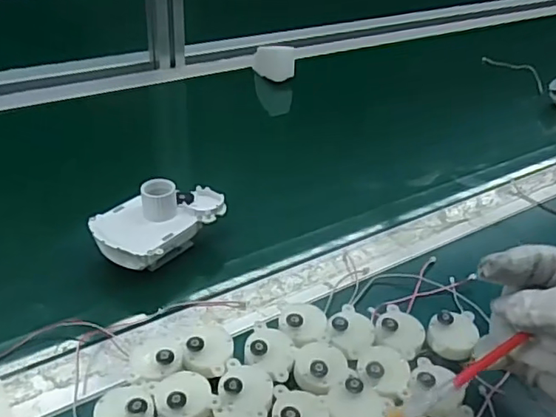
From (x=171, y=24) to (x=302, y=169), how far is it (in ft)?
1.25

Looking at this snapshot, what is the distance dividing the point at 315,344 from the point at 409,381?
0.200 ft

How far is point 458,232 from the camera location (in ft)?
1.65

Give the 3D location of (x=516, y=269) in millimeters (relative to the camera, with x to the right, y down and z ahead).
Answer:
(121, 31, 282)

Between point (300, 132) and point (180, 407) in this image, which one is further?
point (300, 132)

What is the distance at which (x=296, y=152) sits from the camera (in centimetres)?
102.2

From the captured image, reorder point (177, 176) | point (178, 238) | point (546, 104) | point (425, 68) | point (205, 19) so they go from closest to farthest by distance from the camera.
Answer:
1. point (178, 238)
2. point (546, 104)
3. point (177, 176)
4. point (425, 68)
5. point (205, 19)

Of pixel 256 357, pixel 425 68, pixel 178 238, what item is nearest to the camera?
pixel 256 357

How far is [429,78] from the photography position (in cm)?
100.9

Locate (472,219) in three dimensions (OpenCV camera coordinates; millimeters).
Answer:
(181, 11, 519)

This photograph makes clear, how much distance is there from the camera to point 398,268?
0.45 meters

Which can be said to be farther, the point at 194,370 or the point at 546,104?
the point at 546,104

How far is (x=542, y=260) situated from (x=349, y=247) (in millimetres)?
195

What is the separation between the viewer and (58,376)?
0.35 meters

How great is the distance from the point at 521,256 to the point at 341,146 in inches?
30.09

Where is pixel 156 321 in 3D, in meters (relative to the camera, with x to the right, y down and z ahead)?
(-0.087, 0.080, 0.395)

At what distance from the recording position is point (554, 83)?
73.5 cm

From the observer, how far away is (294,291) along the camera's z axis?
0.43 meters

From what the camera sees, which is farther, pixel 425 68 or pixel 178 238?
pixel 425 68

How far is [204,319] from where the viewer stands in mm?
401

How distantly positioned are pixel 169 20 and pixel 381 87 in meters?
0.43

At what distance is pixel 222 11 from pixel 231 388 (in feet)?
4.49

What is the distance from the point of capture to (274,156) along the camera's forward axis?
100.8 cm
